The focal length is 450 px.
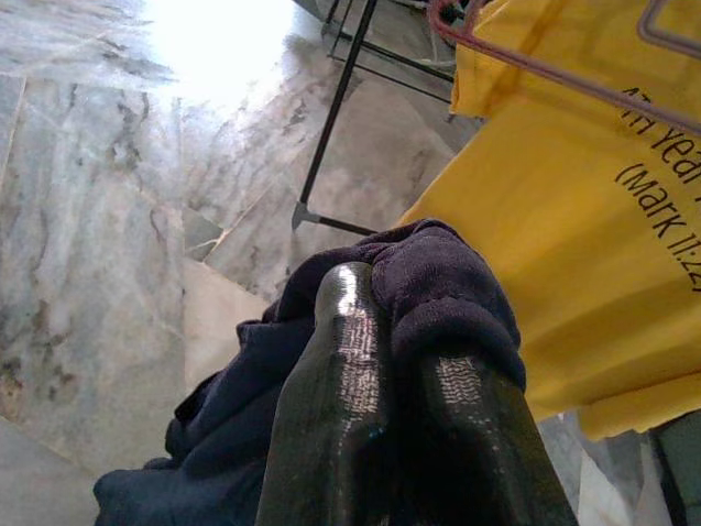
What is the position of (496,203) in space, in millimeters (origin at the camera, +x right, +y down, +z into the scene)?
(171, -70, 519)

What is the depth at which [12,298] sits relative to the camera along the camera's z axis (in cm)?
71.2

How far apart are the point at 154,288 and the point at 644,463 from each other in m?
1.17

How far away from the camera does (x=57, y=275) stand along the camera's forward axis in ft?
2.48

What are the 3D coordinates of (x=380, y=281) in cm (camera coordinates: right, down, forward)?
(0.5, 0.3, 7.5)

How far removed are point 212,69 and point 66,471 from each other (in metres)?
0.95

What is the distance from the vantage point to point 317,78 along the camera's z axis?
1302 mm

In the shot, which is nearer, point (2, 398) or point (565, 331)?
point (565, 331)

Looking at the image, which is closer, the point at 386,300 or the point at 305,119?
the point at 386,300

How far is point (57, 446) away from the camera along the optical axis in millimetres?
639

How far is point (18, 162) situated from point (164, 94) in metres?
0.35

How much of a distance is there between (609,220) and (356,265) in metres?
0.45

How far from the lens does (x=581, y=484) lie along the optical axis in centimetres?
96.3

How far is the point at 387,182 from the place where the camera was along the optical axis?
1.19 metres

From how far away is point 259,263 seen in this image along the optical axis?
3.007 feet

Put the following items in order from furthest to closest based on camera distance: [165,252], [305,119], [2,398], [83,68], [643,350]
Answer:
[305,119] → [83,68] → [165,252] → [2,398] → [643,350]

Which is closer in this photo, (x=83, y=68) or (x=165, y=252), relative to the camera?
(x=165, y=252)

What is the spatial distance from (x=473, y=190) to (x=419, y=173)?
740mm

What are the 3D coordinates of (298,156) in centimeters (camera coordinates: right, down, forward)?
(-12.7, -26.2, 111.2)

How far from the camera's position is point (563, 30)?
413 mm

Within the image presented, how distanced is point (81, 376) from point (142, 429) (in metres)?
0.12

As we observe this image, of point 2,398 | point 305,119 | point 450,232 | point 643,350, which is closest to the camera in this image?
point 450,232

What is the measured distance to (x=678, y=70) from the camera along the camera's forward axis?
1.202ft
